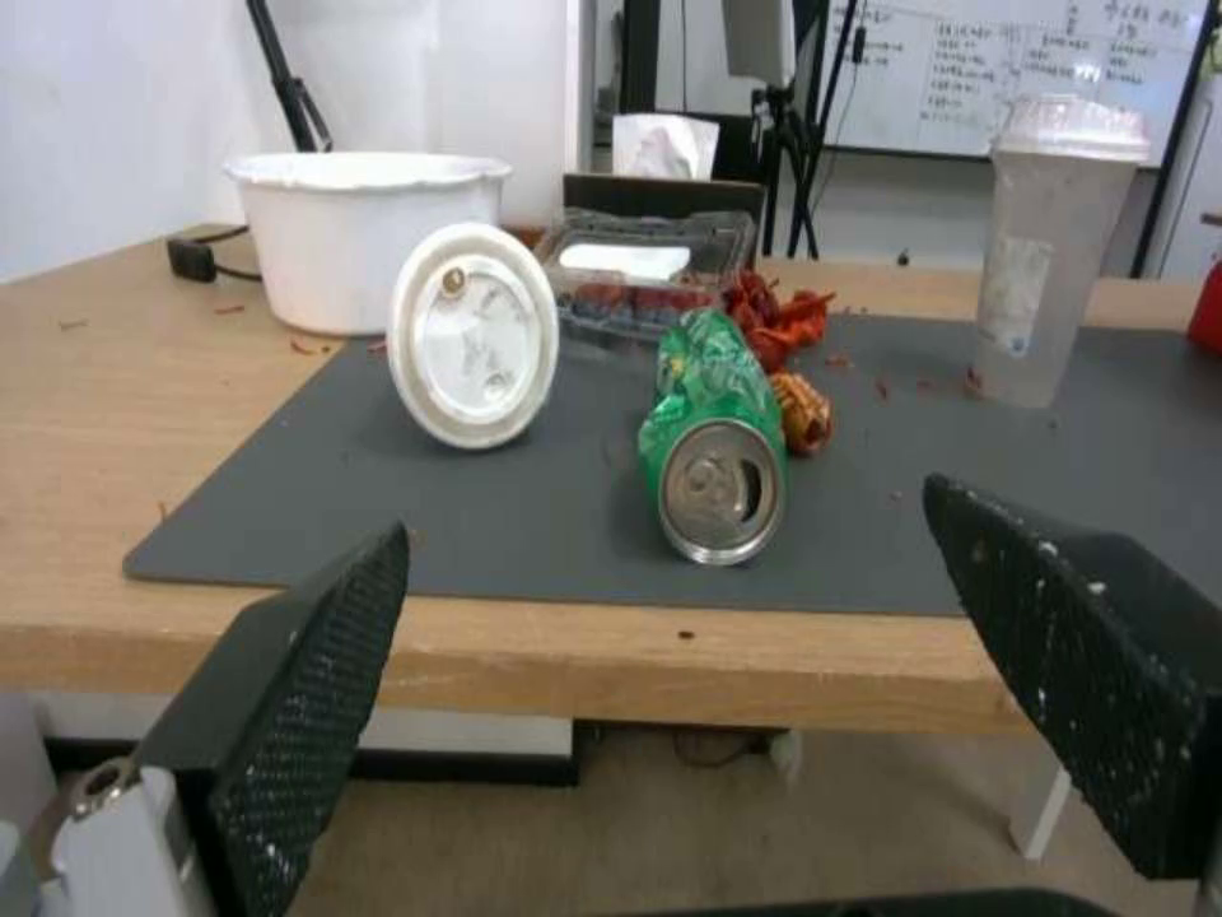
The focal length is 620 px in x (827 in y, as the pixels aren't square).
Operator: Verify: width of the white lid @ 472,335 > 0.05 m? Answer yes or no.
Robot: yes
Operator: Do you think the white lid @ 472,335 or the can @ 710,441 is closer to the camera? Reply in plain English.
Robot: The can, I think.
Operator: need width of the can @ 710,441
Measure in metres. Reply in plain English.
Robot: The can @ 710,441: about 0.067 m.
